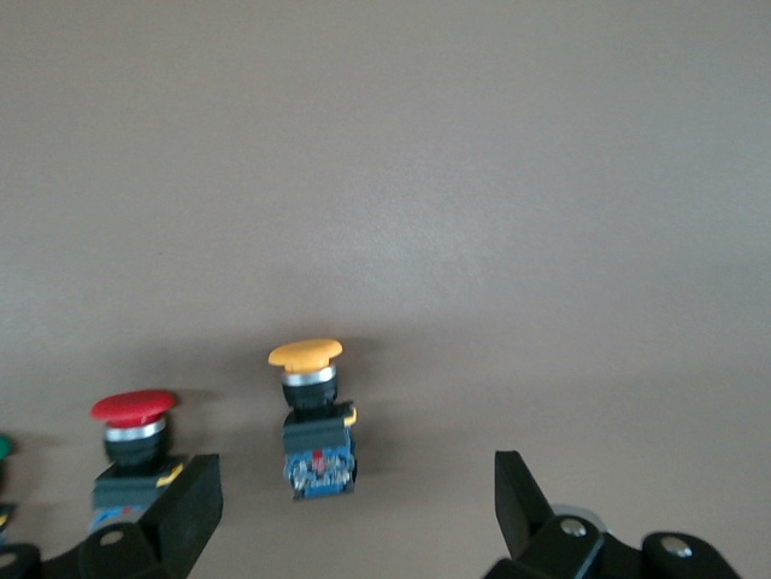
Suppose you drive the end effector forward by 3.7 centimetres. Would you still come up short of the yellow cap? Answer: yes
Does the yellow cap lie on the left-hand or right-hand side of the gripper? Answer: left
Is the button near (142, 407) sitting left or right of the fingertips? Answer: left
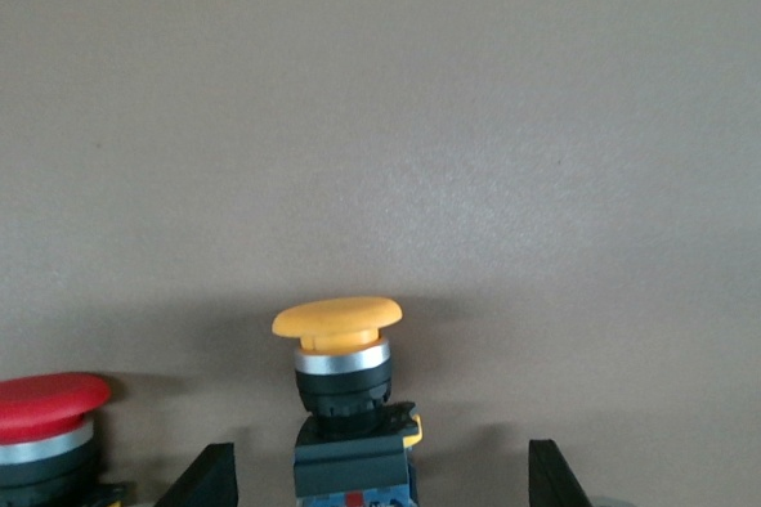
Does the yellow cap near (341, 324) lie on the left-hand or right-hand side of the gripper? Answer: left
